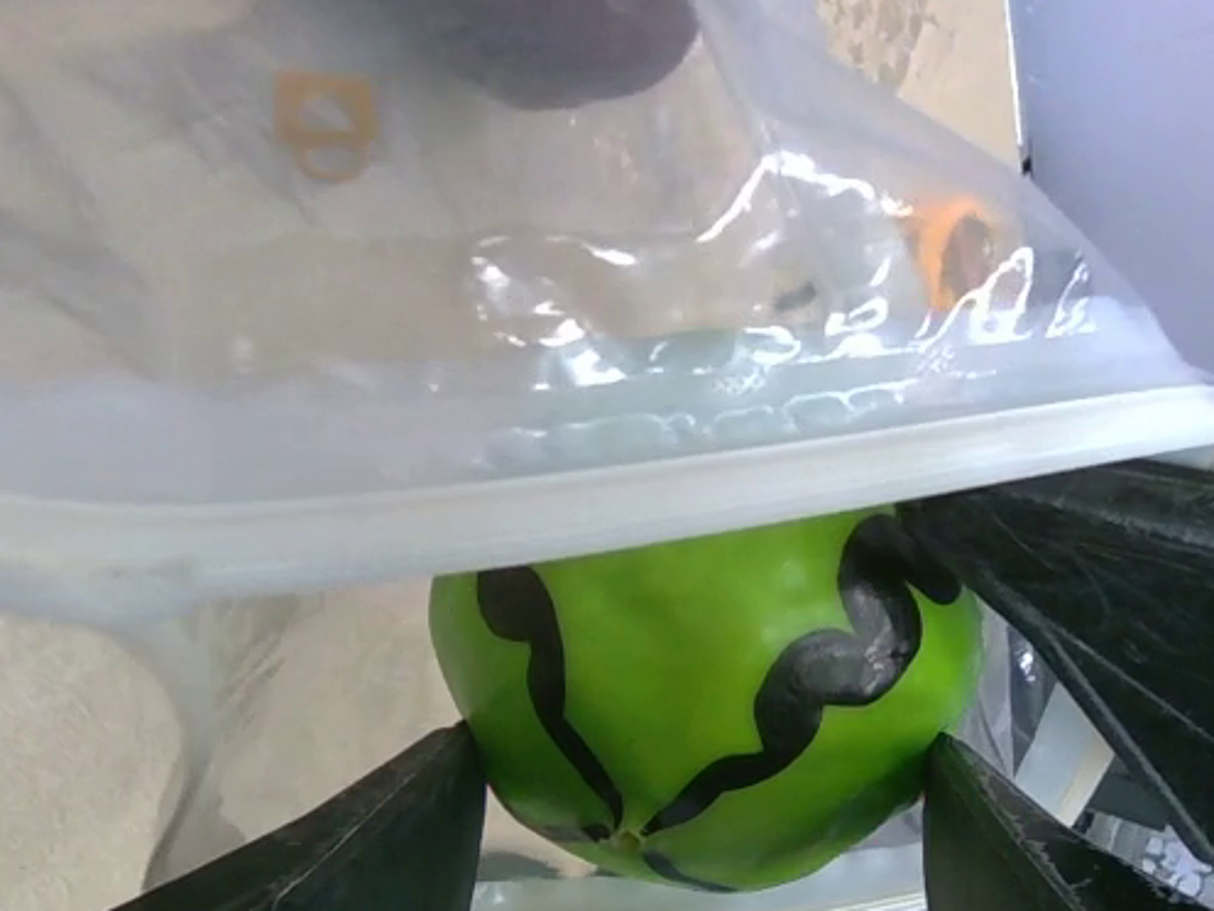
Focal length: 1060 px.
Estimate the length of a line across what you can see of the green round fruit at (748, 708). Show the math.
Actual size ≈ 6.3 cm
Opposite edges: (480, 751), (978, 672)
Size in pixels = √((978 - 480)² + (751 - 672)²) = 504 px
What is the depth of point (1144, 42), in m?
0.532
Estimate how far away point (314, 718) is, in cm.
27.8
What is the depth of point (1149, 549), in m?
0.107
